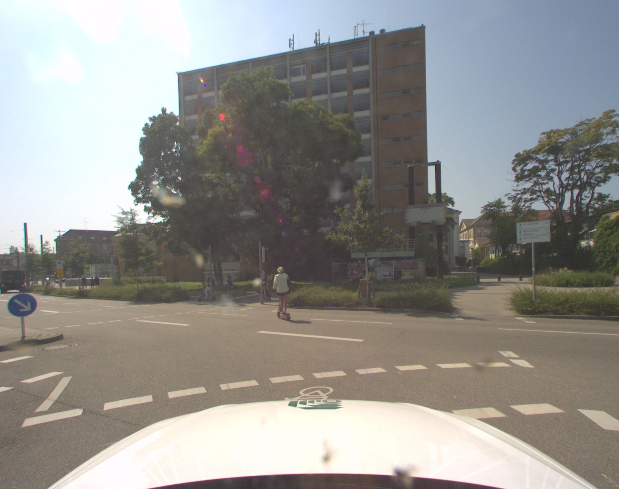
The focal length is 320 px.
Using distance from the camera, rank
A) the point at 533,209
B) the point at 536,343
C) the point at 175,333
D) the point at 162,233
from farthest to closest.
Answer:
1. the point at 533,209
2. the point at 162,233
3. the point at 175,333
4. the point at 536,343

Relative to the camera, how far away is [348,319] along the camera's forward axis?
11329 mm

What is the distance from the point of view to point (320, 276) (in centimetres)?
3677

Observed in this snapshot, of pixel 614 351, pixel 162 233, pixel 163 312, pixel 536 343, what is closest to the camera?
pixel 614 351

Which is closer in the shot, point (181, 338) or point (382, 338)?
point (382, 338)

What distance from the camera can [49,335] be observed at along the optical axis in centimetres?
835

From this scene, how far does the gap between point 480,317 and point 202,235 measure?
69.1 feet

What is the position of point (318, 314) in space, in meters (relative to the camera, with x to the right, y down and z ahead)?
(0.36, 2.83, 13.02)

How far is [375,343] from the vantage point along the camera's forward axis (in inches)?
278

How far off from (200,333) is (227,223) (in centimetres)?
1869

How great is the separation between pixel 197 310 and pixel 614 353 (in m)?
15.2

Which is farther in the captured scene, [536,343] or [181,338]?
[181,338]

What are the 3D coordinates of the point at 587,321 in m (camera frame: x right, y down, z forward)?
(8.64, 2.38, 9.91)

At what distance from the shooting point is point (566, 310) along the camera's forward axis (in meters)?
10.9

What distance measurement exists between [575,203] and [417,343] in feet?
129

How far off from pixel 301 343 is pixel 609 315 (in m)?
10.3

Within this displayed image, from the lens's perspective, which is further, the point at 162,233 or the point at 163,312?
the point at 162,233

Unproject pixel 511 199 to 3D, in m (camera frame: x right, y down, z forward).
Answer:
(23.82, -5.13, 39.06)

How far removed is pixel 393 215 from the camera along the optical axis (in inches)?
2032

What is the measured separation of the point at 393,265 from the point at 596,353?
1770 centimetres

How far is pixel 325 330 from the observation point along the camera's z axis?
8.95m

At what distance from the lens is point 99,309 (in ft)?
57.7

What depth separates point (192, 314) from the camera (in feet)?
46.3
